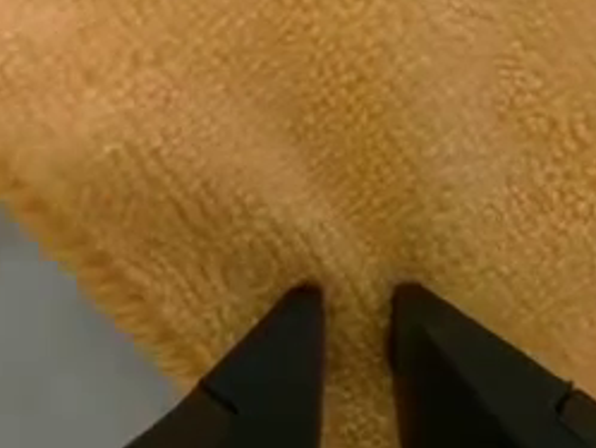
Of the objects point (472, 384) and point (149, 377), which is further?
point (149, 377)

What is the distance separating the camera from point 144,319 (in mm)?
107

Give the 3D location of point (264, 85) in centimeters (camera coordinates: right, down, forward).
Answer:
(-0.5, -1.9, 10.6)

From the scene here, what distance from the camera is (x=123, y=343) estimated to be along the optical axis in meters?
0.11

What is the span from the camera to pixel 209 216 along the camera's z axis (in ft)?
0.35

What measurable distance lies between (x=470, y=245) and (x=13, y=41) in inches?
2.70

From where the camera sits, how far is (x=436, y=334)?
0.294ft

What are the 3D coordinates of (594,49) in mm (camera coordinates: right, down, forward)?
(42, -25, 110)

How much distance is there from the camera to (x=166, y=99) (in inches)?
4.11

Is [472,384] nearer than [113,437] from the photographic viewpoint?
Yes

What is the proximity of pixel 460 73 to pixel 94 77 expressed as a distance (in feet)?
0.17

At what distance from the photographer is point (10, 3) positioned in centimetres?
10.1

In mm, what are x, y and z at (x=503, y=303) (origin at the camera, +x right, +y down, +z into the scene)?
(29, 11, 112)

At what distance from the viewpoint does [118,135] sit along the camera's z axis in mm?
104

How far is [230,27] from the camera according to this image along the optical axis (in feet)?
0.34

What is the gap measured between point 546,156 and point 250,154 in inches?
1.66

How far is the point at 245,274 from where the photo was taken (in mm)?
108

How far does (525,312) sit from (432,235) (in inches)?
0.71

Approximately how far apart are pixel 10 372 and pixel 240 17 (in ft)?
0.19

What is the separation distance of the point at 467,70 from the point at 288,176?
0.03 metres

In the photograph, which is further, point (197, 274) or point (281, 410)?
point (197, 274)
